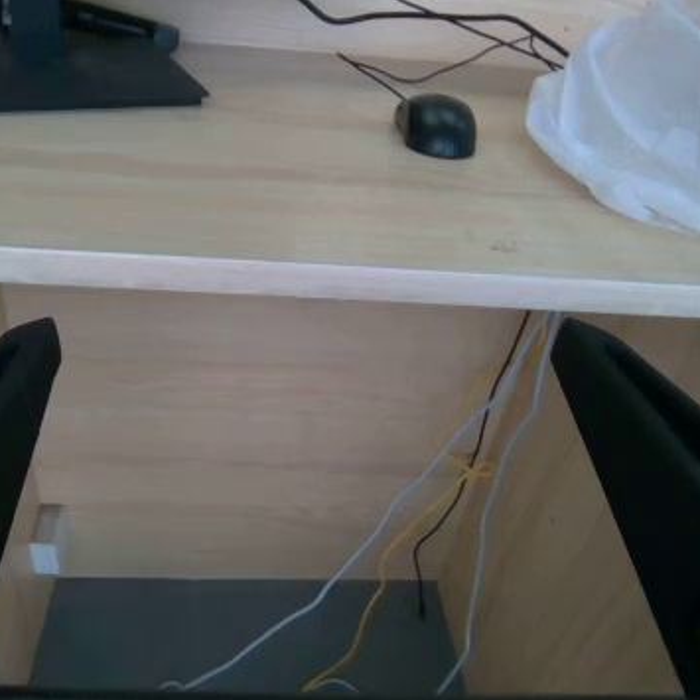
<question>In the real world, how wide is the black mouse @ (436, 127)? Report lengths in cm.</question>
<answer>Just about 5.5 centimeters.</answer>
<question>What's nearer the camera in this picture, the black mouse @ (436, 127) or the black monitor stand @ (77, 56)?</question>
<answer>The closer one is the black mouse.</answer>
